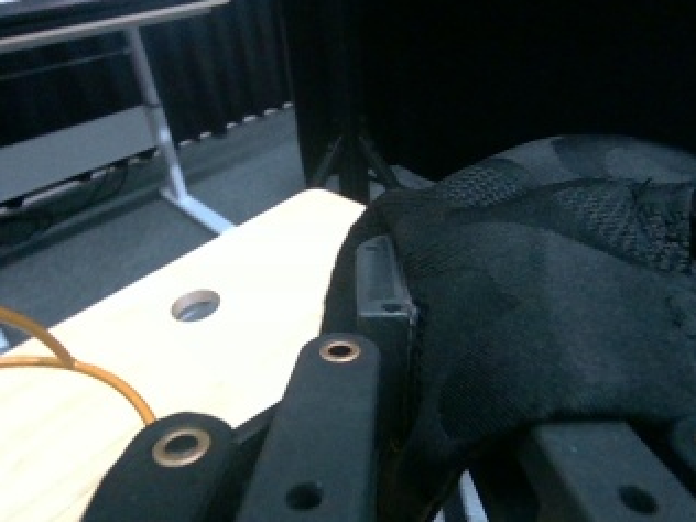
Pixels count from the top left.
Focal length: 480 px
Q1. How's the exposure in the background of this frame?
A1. It's quite dark back there, with the upper right almost fully black.

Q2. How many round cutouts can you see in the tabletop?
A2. There's one round hole visible in the tabletop.

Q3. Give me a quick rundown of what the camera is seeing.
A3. Black gripper parts are in the foreground, up against a dark patterned fabric item on a pale wooden tabletop. An orange-yellow cable loops in on the left. Behind it there's a grey floor, another table with a metal leg, and dark curtains.

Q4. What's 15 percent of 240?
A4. 15 percent of 240 is 36.

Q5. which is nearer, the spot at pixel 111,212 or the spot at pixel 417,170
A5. the spot at pixel 417,170

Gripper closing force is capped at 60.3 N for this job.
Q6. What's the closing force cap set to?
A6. 60.3 N

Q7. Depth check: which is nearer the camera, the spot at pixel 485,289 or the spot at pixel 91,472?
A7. the spot at pixel 485,289

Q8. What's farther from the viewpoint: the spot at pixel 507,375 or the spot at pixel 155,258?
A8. the spot at pixel 155,258

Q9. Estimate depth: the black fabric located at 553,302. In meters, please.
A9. 0.07 meters

